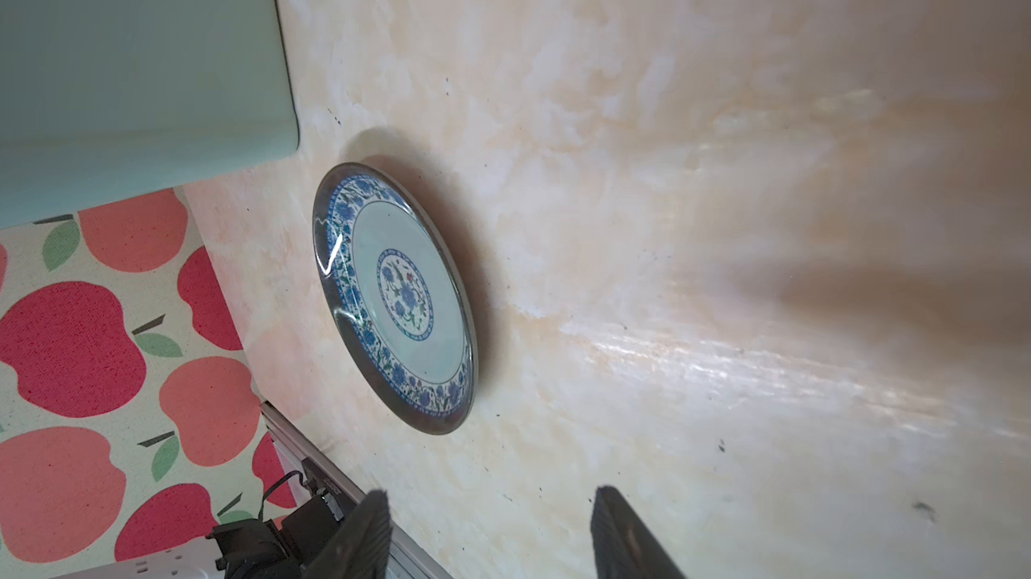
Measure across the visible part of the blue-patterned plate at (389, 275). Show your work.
Physical span ≈ 14.7 cm
Edge pixels: (337, 165), (454, 428)
Apparent span = sqrt((454 - 337)^2 + (428 - 165)^2) = 288 px
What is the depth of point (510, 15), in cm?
13.5
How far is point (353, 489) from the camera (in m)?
0.487
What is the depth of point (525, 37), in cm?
13.4
